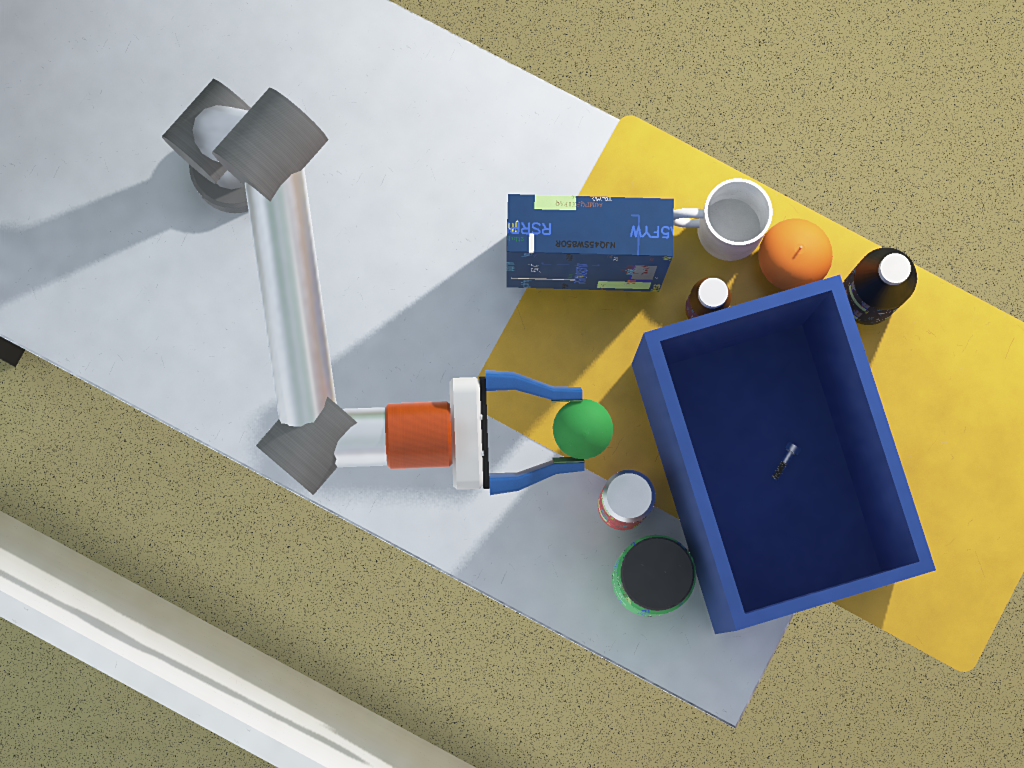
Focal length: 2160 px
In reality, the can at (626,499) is 0.05 m wide.
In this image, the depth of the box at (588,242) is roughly 2.13 m.
